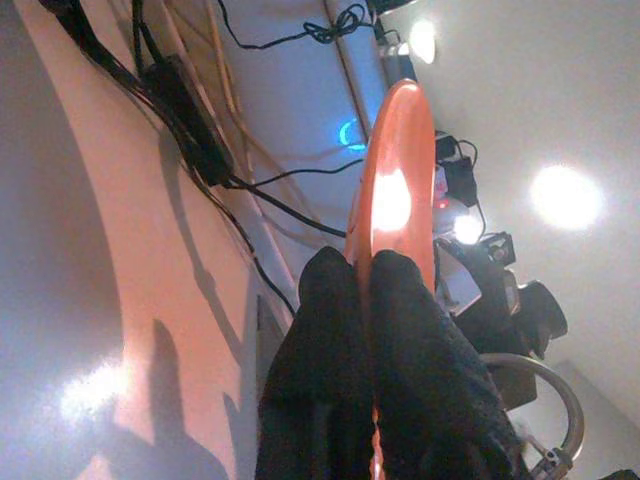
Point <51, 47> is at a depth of 23.1 cm.
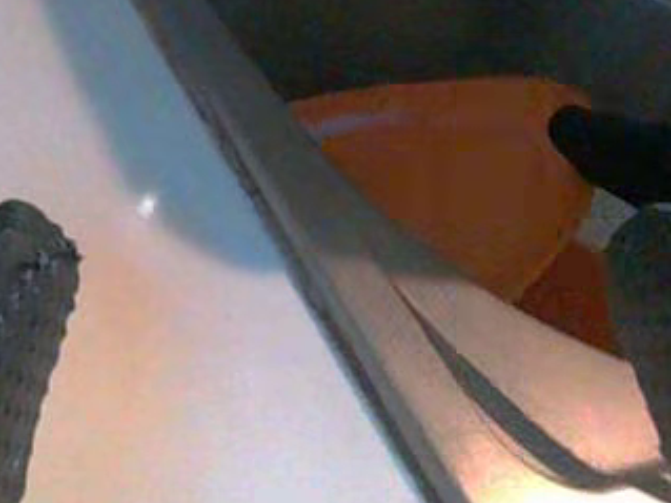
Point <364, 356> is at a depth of 19.5 cm.
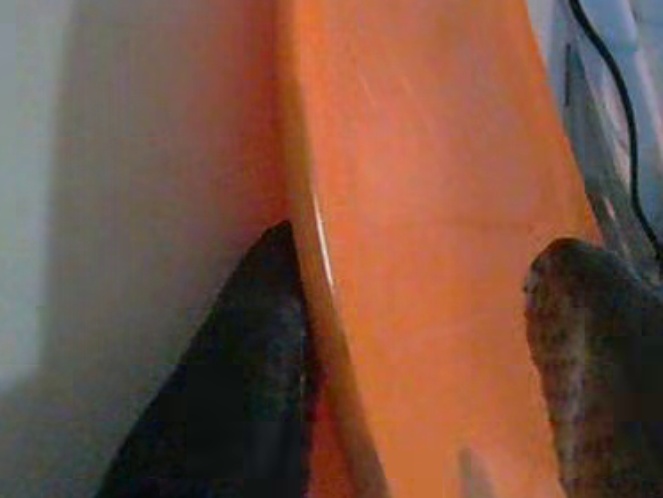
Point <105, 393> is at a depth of 8.0 cm.
